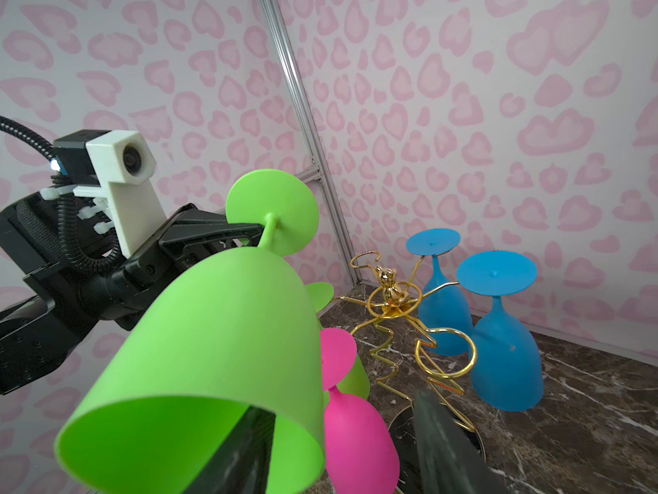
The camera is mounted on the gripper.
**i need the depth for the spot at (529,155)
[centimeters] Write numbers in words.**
Forty-eight centimetres

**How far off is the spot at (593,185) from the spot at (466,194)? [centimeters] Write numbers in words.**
Twenty-one centimetres

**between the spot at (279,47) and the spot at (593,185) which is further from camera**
The spot at (279,47)

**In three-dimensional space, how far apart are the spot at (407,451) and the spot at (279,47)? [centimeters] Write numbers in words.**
Ninety-three centimetres

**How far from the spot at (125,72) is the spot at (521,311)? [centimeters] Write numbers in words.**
Ninety-nine centimetres

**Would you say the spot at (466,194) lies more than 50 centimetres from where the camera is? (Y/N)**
Y

